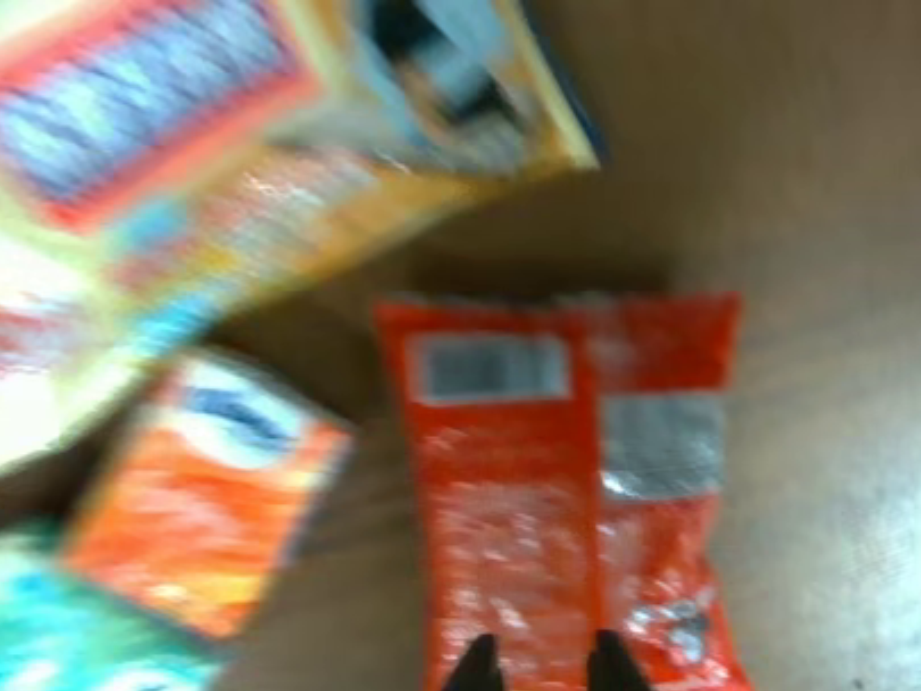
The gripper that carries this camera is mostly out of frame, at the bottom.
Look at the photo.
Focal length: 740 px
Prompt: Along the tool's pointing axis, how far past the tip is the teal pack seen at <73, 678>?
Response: The along-axis distance from the fingertips to the teal pack seen at <73, 678> works out to 8.7 centimeters.

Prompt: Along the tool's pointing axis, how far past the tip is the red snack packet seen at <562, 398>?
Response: The along-axis distance from the fingertips to the red snack packet seen at <562, 398> works out to 12.4 centimeters.

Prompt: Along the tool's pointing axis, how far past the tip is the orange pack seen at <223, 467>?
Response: The along-axis distance from the fingertips to the orange pack seen at <223, 467> works out to 11.5 centimeters.

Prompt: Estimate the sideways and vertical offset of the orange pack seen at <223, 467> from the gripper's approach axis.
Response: To center the orange pack seen at <223, 467> on the tool axis, the gripper moves 9.5 centimeters to the left and 3.7 centimeters down.

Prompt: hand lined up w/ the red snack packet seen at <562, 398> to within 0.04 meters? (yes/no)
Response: yes

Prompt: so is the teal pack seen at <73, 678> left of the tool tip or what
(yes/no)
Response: yes

